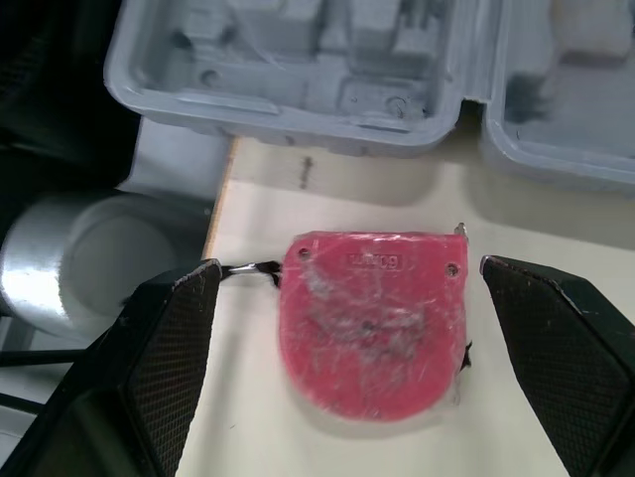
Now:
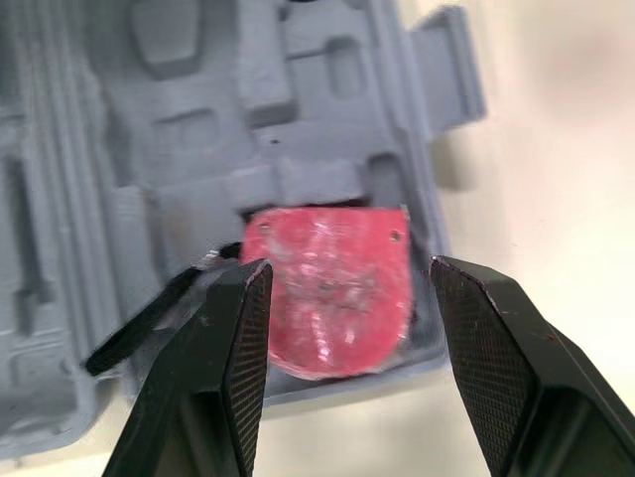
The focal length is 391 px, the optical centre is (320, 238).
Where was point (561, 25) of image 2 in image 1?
out of view
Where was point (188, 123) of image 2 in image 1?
out of view
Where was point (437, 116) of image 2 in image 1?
out of view
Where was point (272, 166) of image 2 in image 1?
out of view
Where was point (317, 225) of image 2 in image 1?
moved
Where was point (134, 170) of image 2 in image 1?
out of view
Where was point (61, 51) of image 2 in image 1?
out of view
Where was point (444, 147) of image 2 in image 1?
out of view
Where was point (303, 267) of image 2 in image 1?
moved
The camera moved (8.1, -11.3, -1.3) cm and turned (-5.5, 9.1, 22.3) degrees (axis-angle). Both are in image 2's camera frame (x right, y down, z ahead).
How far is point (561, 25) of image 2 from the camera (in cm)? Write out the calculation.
Match in image 1: out of view, so can't triangulate
Depth by eye ≈ 15.9 cm
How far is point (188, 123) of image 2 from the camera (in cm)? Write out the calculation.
Match in image 1: out of view, so can't triangulate
Depth by eye ≈ 14.5 cm
